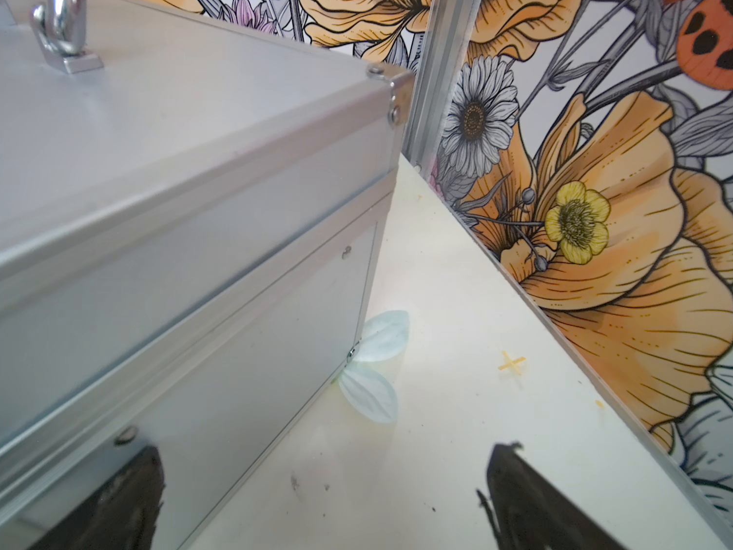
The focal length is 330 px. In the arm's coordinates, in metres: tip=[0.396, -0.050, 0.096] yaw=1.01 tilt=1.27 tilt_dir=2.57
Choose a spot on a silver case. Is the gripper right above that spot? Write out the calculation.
Silver case: at (118, 194)
Going straight down, the gripper lands at: (317, 530)
Offset right in the picture ~ -0.043 m
Offset up in the picture ~ 0.023 m
Picture right, in the arm's axes = (cos(yaw), sin(yaw)) = (cos(1.01), sin(1.01)) = (0.532, 0.847)
Picture up, in the arm's axes = (-sin(yaw), cos(yaw)) = (-0.847, 0.532)
Move = offset right * picture right + offset up * picture up = -0.043 * (0.532, 0.847) + 0.023 * (-0.847, 0.532) = (-0.042, -0.024) m
Goal = tip + move = (0.396, -0.050) + (-0.042, -0.024) = (0.354, -0.074) m
Distance to move = sqrt((-0.042)**2 + (-0.024)**2) = 0.048 m
Lined up (within 0.02 m)? 0.048 >= 0.02, so no
